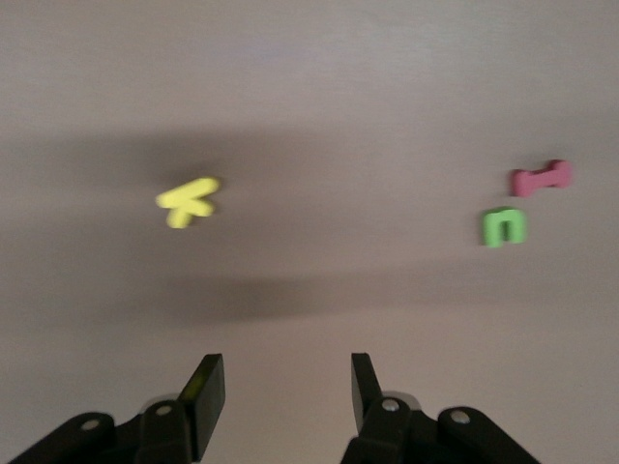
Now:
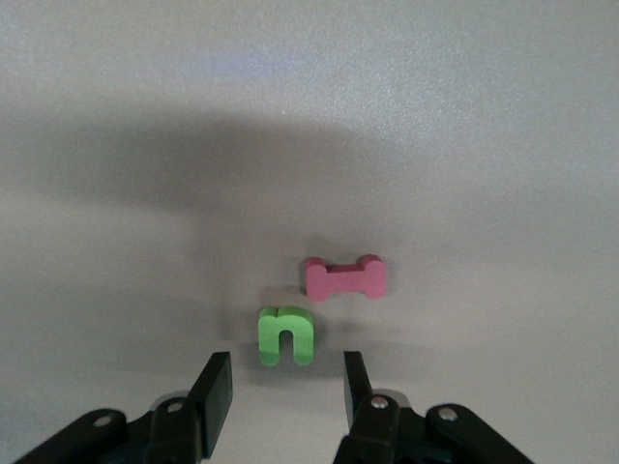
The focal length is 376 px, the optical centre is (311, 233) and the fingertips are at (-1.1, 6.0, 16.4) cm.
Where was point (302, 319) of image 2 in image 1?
[516, 211]
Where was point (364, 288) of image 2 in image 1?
[554, 183]
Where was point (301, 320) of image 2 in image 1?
[516, 212]
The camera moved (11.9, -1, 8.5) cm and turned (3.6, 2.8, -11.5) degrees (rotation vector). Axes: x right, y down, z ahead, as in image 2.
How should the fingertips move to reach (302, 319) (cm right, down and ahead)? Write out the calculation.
Match in image 1: (516, 211)
Lens distortion: small
Without the rotation = (516, 211) rotated by (-3.6, -2.8, 11.5) degrees = (491, 273)
Shift in x = 491 - 302 = 189 px
Pixels from centre = 491 - 311 = 180 px
Depth = (focal length * move right - pixels from centre * move ahead) / shift = (376 * 11.9 - 180 * 8.5) / 189 = (4474.4 - 1530) / 189 = 2944.4 / 189 = 15.6 cm
Right of the camera = (x - centre x) * depth / focal length = (302 - 311) * 15.6 / 376 = -0.4 cm
Down from the camera = (y - centre y) * depth / focal length = (319 - 233) * 15.6 / 376 = 3.6 cm
From the fingertips = (right, down, depth) - fingertips = (-0.4, 3.6, 15.6) - (-1.1, 6.0, 16.4) = (0.7, -2.4, -0.8) cm
Between the fingers? no
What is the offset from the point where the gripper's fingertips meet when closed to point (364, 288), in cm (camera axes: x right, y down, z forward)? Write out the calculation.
Match in image 1: (554, 183)
Lens distortion: small
Without the rotation = (554, 183) rotated by (-3.6, -2.8, 11.5) degrees = (531, 254)
Shift in x = 531 - 364 = 167 px
Pixels from centre = 531 - 311 = 220 px
Depth = (focal length * move right - pixels from centre * move ahead) / shift = (376 * 11.9 - 220 * 8.5) / 167 = (4474.4 - 1870) / 167 = 2604.4 / 167 = 15.6 cm
Right of the camera = (x - centre x) * depth / focal length = (364 - 311) * 15.6 / 376 = 2.2 cm
Down from the camera = (y - centre y) * depth / focal length = (288 - 233) * 15.6 / 376 = 2.3 cm
From the fingertips = (right, down, depth) - fingertips = (2.2, 2.3, 15.6) - (-1.1, 6.0, 16.4) = (3.3, -3.7, -0.8) cm
Between the fingers? no
